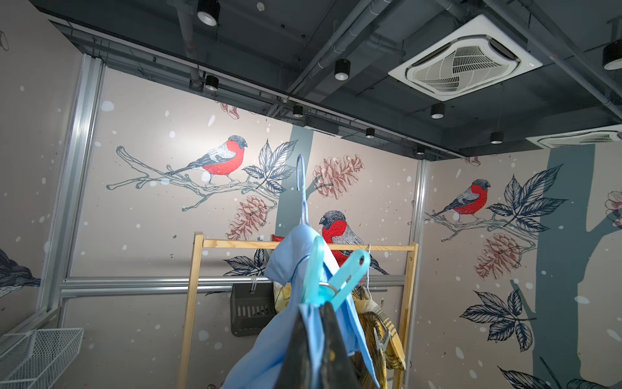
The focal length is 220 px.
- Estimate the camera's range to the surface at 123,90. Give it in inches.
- Roughly 23.1 in from the viewpoint.
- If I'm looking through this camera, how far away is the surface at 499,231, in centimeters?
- 75.2 cm or so.
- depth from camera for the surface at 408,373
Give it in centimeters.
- Close to 99.0 cm.
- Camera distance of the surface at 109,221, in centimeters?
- That's 58.1 cm.
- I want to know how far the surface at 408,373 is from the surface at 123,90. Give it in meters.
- Somewhere around 1.456 m.
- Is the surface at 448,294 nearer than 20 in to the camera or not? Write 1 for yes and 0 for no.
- 0
